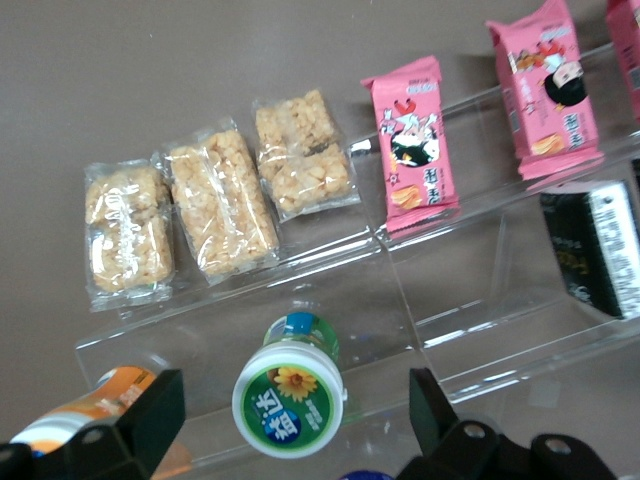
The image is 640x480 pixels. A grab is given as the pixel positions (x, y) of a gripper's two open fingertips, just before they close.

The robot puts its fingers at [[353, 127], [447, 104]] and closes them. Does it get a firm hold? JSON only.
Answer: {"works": true}

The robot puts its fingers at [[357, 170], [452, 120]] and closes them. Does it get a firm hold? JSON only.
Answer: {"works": true}

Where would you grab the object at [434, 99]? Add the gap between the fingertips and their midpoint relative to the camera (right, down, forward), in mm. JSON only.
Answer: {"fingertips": [[363, 160], [448, 144]], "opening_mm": 69, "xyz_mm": [65, -70, 307]}

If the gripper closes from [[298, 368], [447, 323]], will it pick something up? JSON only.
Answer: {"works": false, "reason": "finger_hits_object"}

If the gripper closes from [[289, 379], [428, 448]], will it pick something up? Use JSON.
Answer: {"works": false, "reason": "finger_hits_object"}

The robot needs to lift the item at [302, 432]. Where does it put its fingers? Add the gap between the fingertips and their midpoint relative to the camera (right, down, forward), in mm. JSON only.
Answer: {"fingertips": [[227, 363], [361, 399]], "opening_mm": 77, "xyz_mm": [-17, 78, 214]}

